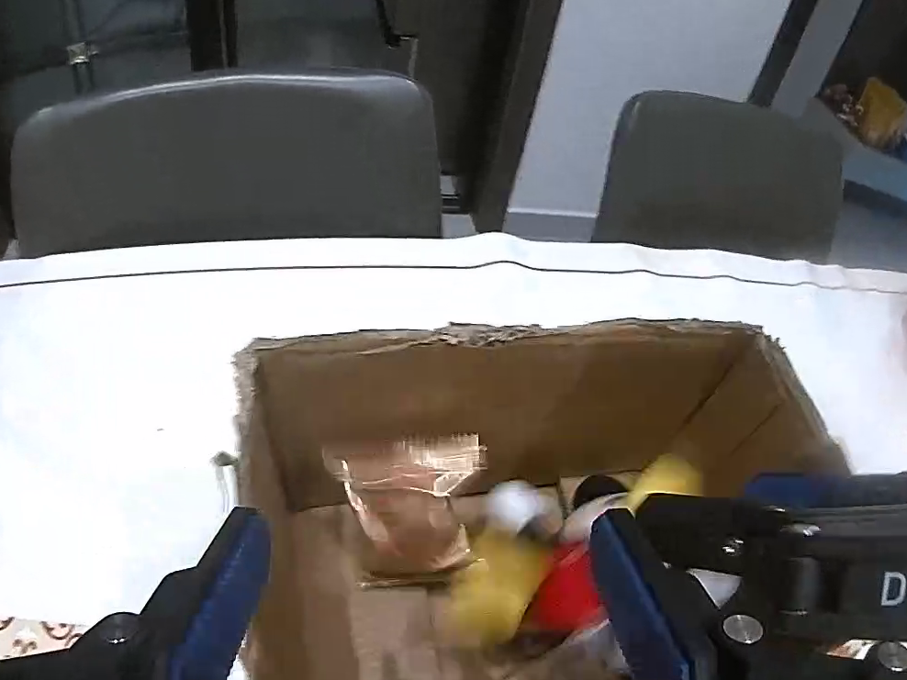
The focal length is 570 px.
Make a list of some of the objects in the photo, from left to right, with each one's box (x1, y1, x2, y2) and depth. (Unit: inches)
1. gray chair: [12, 71, 441, 257], 15.9 in
2. brown plastic packet: [325, 434, 484, 578], 10.0 in
3. gray chair: [592, 91, 843, 262], 19.5 in

